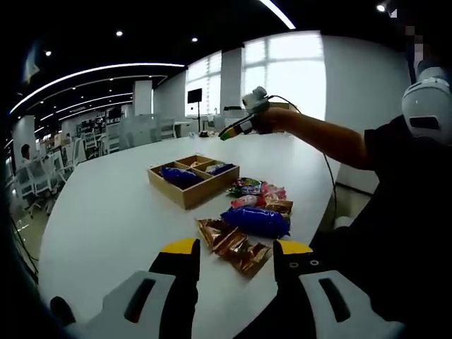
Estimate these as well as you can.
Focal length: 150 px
### Check whether the width of the blue packet located at 258,222 is under 3.7 inches. (yes/no)
Yes

### How far from the camera would you say the box located at 188,198 is?
12.0 inches

